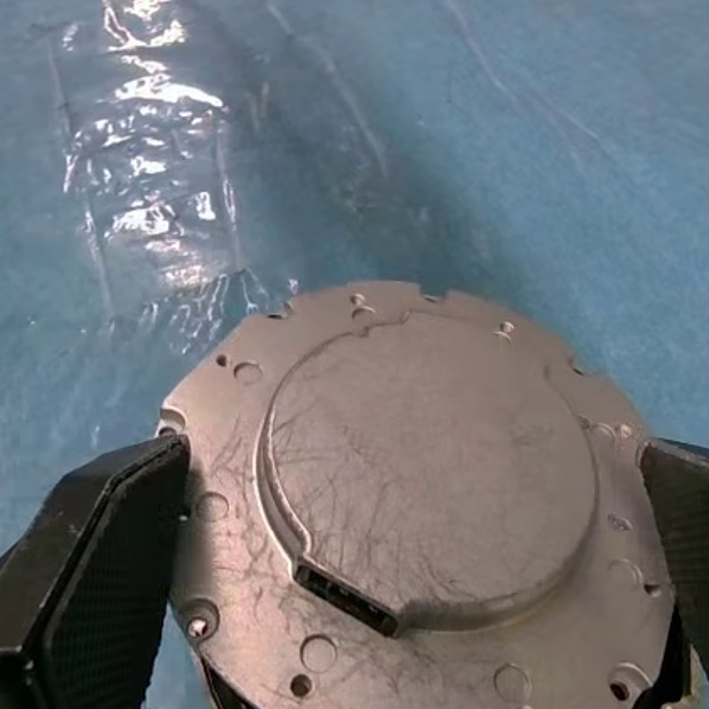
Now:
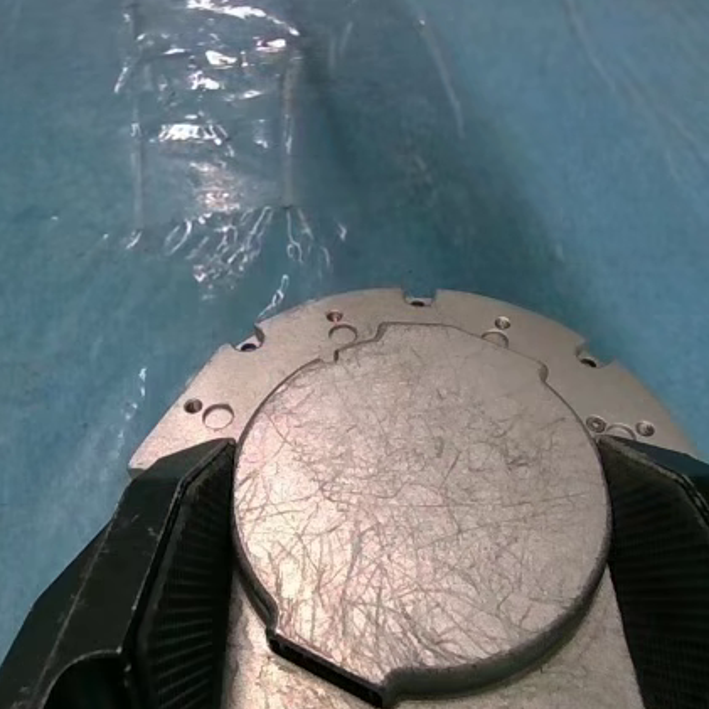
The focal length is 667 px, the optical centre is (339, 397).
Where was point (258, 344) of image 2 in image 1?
moved
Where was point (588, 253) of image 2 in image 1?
[516, 263]
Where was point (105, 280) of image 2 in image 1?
[91, 372]
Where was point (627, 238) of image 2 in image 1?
[548, 242]
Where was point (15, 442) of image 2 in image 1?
hidden
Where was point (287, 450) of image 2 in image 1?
moved
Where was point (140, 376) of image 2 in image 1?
hidden
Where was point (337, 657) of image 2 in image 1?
moved
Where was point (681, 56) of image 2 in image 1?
[572, 58]
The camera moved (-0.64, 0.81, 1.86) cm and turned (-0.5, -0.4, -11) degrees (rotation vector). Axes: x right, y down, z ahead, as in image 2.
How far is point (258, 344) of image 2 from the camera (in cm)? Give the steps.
Same point in image 1: it moved, so can't triangulate
Estimated depth: about 11.3 cm
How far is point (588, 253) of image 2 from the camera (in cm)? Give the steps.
Same point in image 1: (516, 263)
Lens distortion: small
With the camera's turn undone = (516, 263) rotated by (0.5, 0.4, 11) degrees = (544, 294)
Disparity in x = 544 - 588 = -44 px
Pixels from centre = 544 - 339 = 205 px
Depth = (focal length * move right - pixels from centre * move ahead) / disparity = (667 * (-0.64) - 205 * 1.86) / (-44) = (-426.88 - 381.3) / (-44) = -808.18 / (-44) = 18.4 cm
